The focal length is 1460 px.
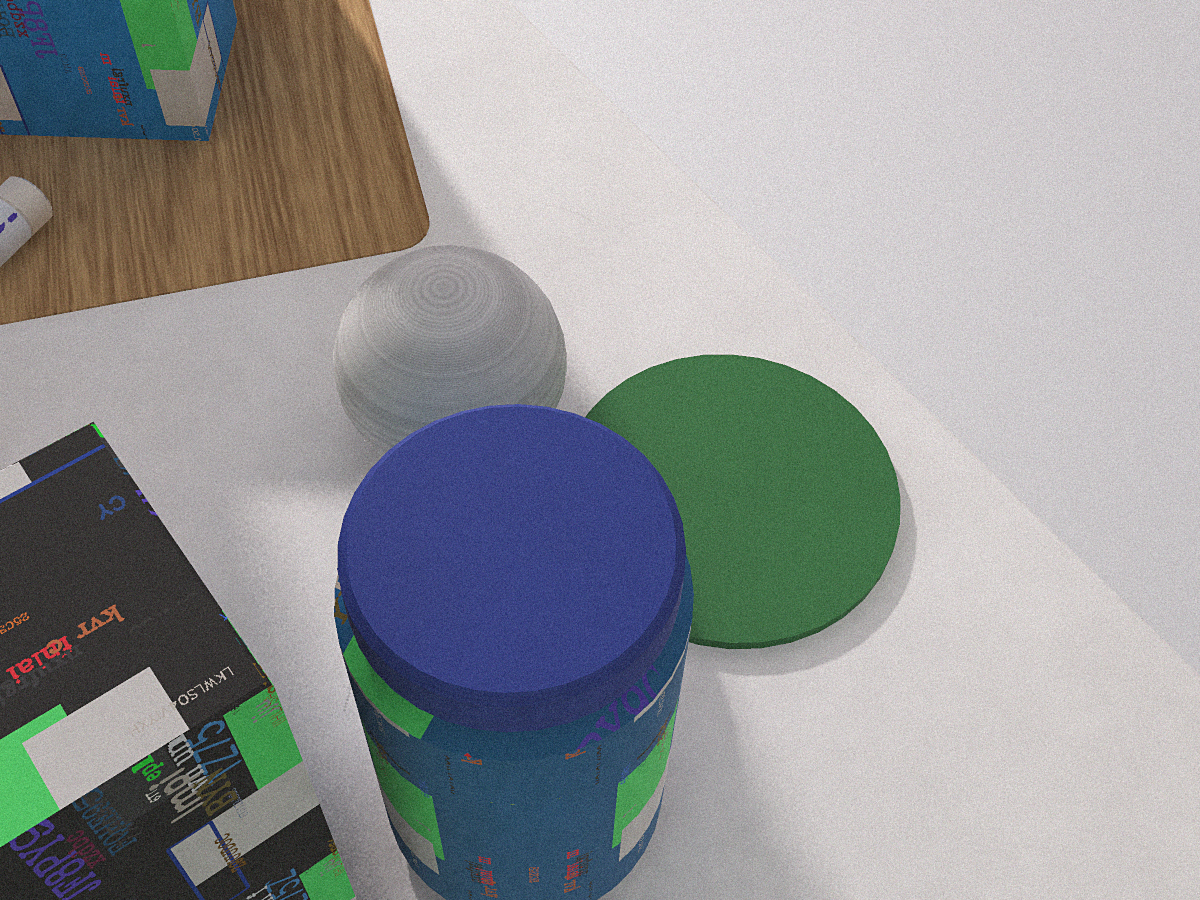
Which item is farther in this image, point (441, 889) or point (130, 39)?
point (130, 39)

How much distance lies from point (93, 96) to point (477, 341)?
0.645ft

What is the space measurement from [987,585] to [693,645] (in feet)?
0.289

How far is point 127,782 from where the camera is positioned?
21.2 cm

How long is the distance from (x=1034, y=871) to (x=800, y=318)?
18.7 centimetres

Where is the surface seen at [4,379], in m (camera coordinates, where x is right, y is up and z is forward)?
(-0.185, 0.022, 0.454)

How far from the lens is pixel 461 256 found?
40.3 centimetres

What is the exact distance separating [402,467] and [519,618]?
0.132 feet

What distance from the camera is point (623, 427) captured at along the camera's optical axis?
445 mm

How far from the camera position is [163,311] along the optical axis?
1.544ft

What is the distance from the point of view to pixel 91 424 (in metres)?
0.244

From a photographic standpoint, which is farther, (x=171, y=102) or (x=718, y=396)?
(x=171, y=102)

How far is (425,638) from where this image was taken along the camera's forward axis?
0.867 ft

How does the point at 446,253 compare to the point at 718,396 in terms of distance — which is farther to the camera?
the point at 718,396

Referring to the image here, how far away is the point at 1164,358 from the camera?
5.005ft

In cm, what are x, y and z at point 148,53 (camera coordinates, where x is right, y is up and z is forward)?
(-14.8, 13.0, 47.8)

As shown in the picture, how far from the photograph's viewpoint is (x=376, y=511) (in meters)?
0.279
